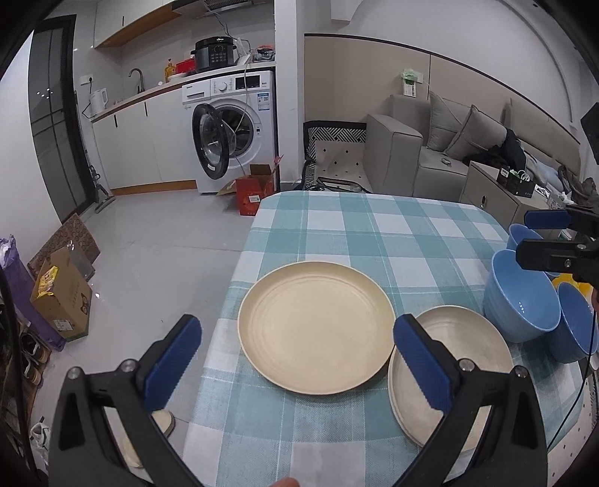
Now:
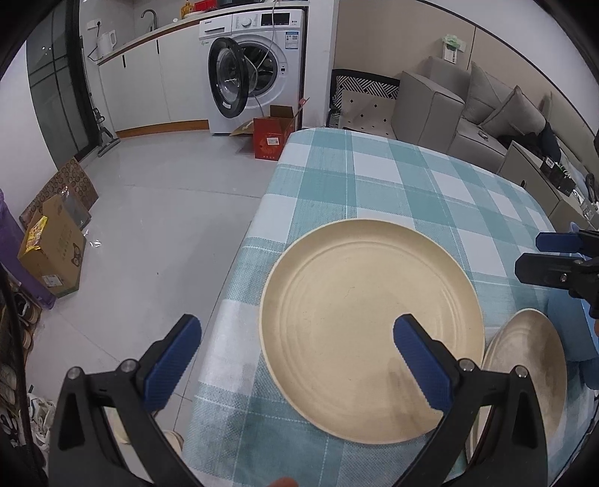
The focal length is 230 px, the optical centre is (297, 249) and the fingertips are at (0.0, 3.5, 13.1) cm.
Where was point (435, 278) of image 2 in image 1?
[360, 295]
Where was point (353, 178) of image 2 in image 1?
[305, 232]
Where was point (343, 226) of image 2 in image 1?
[293, 267]
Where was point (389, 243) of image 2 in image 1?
[327, 275]
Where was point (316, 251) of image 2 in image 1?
[274, 285]
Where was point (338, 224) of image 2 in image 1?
[289, 266]
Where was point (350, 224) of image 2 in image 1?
[298, 265]
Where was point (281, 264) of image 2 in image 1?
[250, 295]
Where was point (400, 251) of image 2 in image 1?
[334, 280]
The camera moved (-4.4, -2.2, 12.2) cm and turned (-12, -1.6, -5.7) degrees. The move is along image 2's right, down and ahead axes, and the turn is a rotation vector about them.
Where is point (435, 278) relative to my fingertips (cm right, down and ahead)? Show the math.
Same point in image 1: (360, 295)
Lens distortion: too large to triangulate
Depth by eye ~ 19.9 cm
Right of the camera ~ 13.8 cm
Down from the camera ~ 3.0 cm
Offset = (right, down, depth) - fingertips = (13.8, 3.0, 19.9) - (0.0, 3.5, 13.1) = (13.8, -0.5, 6.8) cm
Would closing now pinch that exact spot? no
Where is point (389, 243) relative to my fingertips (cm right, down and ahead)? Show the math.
Same point in image 1: (327, 275)
Lens distortion: too large to triangulate
Depth by eye ~ 22.1 cm
Right of the camera ~ 9.4 cm
Down from the camera ~ -0.6 cm
Offset = (right, down, depth) - fingertips = (9.4, -0.6, 22.1) - (0.0, 3.5, 13.1) = (9.4, -4.1, 9.0) cm
Would closing now pinch that exact spot? no
